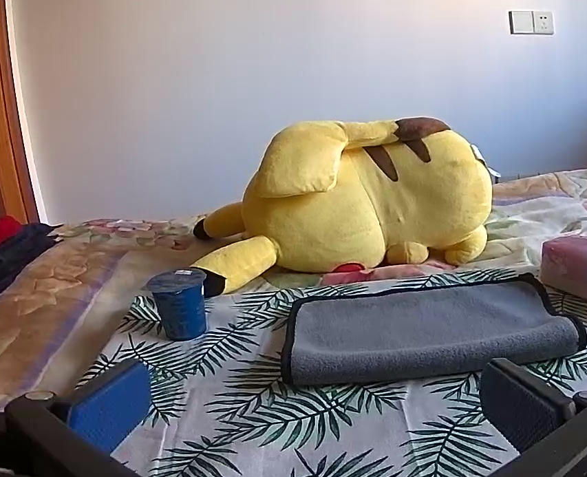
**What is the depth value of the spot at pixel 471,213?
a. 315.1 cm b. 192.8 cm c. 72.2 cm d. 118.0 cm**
c

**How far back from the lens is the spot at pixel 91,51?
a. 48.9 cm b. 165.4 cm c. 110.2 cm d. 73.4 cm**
b

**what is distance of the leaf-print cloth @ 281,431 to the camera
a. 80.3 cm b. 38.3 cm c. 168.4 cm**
b

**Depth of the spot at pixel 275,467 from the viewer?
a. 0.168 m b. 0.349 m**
b

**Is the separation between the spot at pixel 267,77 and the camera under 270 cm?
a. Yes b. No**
a

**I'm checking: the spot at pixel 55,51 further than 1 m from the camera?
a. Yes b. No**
a

